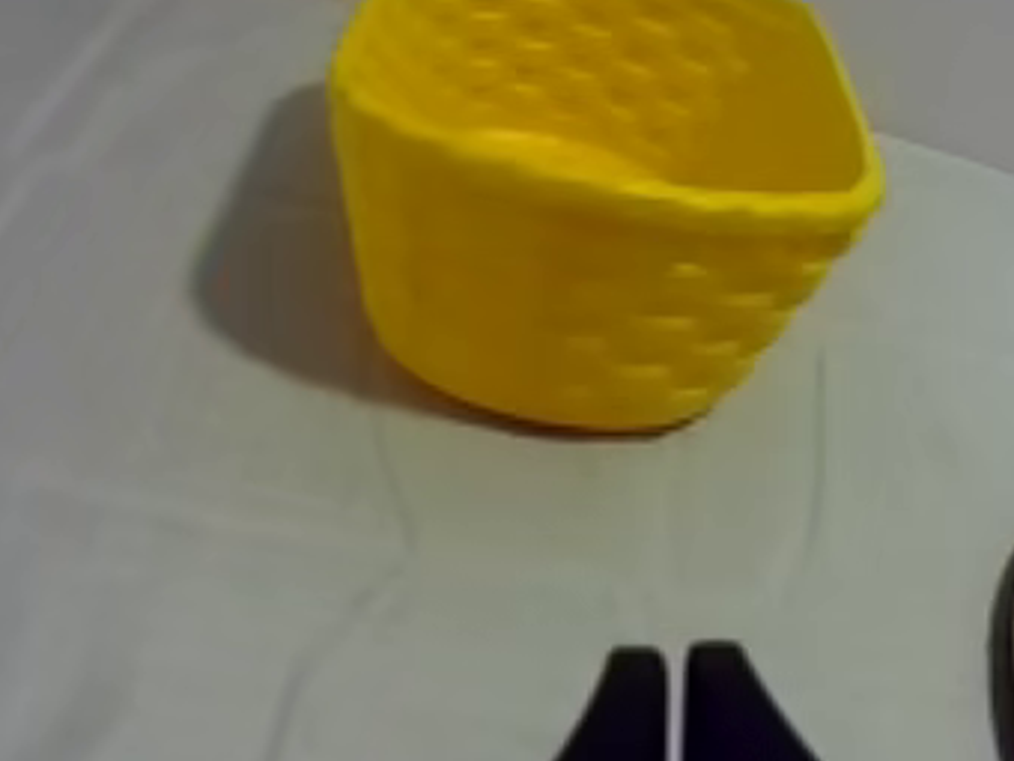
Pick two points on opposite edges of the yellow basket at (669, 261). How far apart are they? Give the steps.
Real size ≈ 17.0 cm
Edge pixels: (332, 83), (821, 273)
Size in pixels = sqrt((821 - 332)^2 + (273 - 83)^2) = 525 px
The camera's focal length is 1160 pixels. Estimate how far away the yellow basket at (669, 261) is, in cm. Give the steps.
Distance from the camera = focal length * real size / size in pixels = 1160 * 17.0 / 525 = 37.6 cm
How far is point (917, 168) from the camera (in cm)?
68.0
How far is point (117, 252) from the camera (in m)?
0.43
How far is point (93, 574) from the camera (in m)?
0.32
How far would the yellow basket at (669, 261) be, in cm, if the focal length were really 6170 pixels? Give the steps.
Distance from the camera = focal length * real size / size in pixels = 6170 * 17.0 / 525 = 199.8 cm
